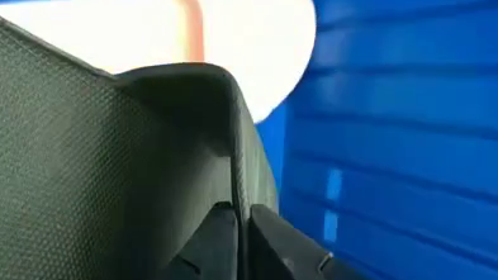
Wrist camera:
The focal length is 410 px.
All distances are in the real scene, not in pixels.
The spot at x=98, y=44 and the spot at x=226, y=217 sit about 18.0 cm from each other.
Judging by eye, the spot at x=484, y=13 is 21.4 cm from the camera.
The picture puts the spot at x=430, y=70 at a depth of 23.8 cm.
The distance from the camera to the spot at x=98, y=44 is 23.6 cm.
